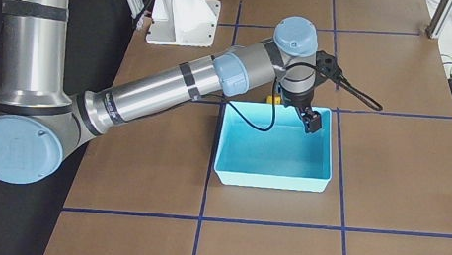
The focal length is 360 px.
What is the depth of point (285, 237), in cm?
99.4
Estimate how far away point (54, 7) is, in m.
0.565
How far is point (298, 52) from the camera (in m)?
0.638
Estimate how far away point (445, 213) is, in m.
1.032
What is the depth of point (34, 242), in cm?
108.1
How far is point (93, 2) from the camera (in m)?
1.293
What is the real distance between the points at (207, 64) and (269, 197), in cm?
47.5
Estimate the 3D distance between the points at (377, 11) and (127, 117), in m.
1.171
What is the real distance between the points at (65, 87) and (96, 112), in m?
0.555
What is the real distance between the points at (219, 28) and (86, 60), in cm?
50.5
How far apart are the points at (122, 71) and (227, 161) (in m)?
0.555
